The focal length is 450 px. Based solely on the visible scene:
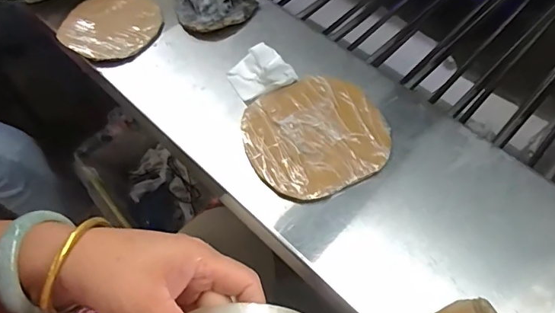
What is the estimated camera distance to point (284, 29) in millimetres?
606

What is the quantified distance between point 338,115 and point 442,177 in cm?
13.0

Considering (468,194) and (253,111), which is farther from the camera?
(253,111)

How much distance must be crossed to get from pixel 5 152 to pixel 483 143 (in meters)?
0.793

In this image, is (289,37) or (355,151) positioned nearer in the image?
(355,151)

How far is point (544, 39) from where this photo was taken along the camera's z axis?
1.131 metres

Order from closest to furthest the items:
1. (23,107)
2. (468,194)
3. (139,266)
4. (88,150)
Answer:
(139,266) → (468,194) → (88,150) → (23,107)

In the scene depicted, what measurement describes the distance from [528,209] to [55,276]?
43.1cm

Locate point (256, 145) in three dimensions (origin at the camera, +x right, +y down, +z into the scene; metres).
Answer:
(-0.022, -0.012, 0.500)

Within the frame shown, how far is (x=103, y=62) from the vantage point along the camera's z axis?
570mm

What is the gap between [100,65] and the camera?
1.873 feet

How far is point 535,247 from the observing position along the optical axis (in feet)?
1.450

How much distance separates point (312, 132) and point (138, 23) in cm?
30.4

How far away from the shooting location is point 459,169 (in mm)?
482

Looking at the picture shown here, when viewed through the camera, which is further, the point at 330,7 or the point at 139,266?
the point at 330,7

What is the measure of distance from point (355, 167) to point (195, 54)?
0.858 ft

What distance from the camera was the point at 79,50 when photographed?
0.570 m

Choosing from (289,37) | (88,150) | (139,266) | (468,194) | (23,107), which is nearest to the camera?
(139,266)

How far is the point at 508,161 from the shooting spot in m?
0.492

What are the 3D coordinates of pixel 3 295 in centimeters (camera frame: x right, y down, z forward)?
(-16.5, 8.4, 27.8)

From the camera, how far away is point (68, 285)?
0.262 meters

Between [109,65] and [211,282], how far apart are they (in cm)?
38.9

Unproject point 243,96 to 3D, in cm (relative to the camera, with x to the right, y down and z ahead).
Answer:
(-4.0, -7.1, 53.7)
